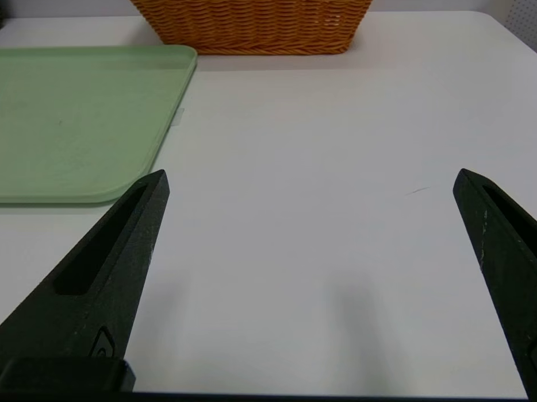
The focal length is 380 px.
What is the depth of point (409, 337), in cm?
17.7
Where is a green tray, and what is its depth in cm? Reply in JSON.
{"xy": [38, 122], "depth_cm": 33.7}
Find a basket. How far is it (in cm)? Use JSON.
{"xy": [219, 20], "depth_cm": 41.5}
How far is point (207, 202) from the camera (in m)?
0.25
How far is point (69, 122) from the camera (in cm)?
33.6
